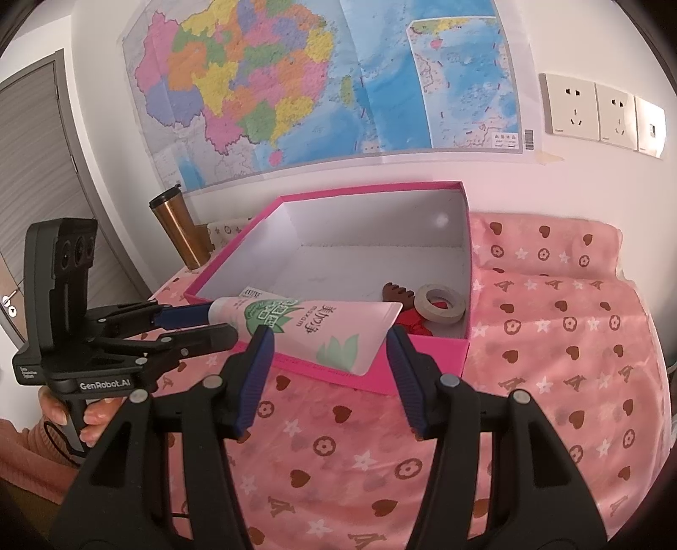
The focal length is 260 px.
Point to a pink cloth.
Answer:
[550, 381]

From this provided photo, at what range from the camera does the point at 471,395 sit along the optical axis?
6.4cm

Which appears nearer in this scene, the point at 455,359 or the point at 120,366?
the point at 120,366

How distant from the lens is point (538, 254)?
0.29 metres

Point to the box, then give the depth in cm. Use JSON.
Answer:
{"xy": [450, 353], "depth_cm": 14.7}

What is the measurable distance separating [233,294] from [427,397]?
31.6cm

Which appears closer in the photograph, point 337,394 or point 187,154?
point 337,394

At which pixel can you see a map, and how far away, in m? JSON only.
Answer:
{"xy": [317, 85], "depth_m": 0.325}

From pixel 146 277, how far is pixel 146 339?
1.18 meters

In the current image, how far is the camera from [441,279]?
1.039 ft

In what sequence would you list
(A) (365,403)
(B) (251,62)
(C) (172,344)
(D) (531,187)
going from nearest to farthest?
(C) (172,344) → (A) (365,403) → (D) (531,187) → (B) (251,62)

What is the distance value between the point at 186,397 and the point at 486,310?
30.4 centimetres

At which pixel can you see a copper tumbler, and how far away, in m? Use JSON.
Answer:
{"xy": [178, 229], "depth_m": 0.517}

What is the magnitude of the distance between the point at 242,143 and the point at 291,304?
0.43 meters

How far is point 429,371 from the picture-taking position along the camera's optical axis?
80 millimetres

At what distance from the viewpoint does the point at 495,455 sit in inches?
2.05

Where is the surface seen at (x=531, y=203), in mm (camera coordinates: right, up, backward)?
(292, 90, -283)

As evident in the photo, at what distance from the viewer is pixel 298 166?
17.20 inches

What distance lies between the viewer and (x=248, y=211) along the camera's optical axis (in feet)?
1.86

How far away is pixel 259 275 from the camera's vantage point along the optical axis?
39.0 cm

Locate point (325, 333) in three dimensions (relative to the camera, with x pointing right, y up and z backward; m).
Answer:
(-0.002, -0.033, -0.126)
